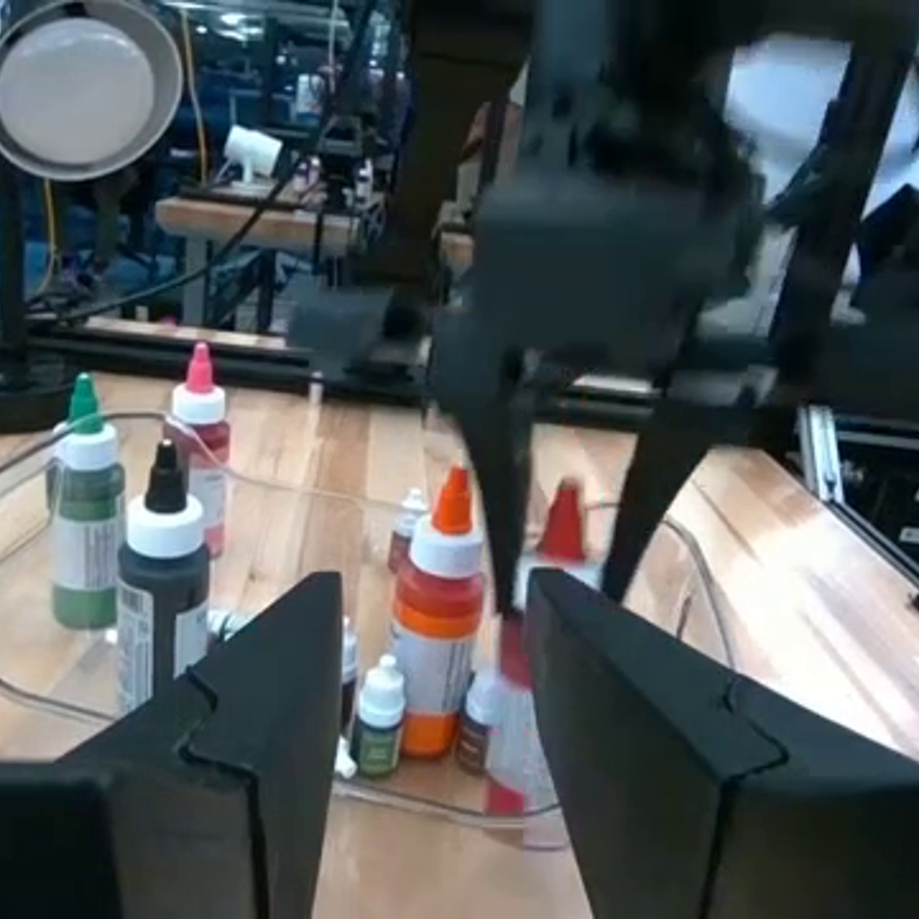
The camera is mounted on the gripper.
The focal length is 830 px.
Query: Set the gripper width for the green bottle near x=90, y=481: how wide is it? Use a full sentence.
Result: The green bottle near x=90, y=481 has a width of 32 mm.
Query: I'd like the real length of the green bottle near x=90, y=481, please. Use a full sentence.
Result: The object referred to as the green bottle near x=90, y=481 is roughly 119 mm long.
